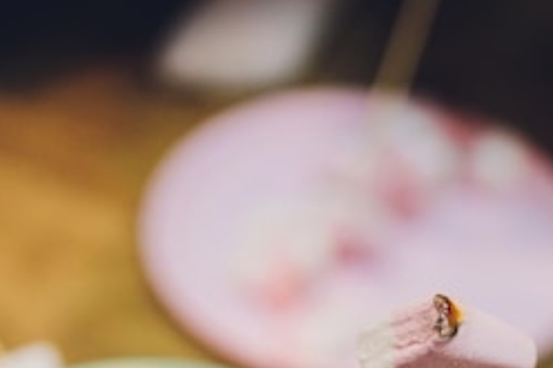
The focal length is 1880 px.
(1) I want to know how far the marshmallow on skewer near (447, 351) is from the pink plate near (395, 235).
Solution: 28.3 cm
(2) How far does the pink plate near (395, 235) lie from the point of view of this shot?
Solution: 79.0 cm
